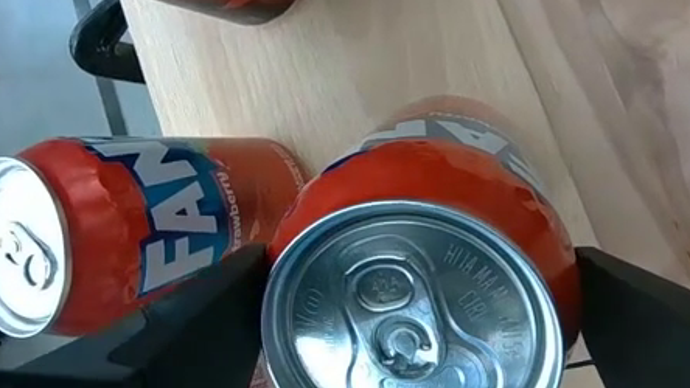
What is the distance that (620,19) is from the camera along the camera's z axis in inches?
8.35

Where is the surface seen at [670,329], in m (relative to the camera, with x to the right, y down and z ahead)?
(0.048, 0.020, 0.072)

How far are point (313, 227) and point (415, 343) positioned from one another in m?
0.028

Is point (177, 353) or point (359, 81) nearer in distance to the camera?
point (177, 353)

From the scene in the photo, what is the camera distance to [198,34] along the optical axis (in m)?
0.273

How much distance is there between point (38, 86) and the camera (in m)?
1.829

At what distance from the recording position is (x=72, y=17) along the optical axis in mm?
1708

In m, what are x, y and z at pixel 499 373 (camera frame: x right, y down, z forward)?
(0.027, 0.031, 0.087)

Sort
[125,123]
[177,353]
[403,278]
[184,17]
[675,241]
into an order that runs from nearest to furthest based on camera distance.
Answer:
[177,353] < [403,278] < [675,241] < [184,17] < [125,123]

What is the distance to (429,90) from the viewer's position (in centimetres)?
21.2

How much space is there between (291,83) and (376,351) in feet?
0.579

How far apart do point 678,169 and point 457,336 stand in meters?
0.175

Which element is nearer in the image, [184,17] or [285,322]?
[285,322]

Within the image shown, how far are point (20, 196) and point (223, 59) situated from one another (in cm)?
13.8

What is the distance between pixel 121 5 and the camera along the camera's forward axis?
30.3cm

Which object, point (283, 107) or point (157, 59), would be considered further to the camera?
point (157, 59)

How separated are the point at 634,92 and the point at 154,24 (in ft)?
0.833

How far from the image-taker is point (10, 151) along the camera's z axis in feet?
6.395

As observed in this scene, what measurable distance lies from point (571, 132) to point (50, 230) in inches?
8.19

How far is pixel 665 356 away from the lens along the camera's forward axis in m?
0.073

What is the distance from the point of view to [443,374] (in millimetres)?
90

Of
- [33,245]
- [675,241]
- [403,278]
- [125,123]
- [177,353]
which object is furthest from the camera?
[125,123]

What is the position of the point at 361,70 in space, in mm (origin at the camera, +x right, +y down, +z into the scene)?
(8, -56, 227)
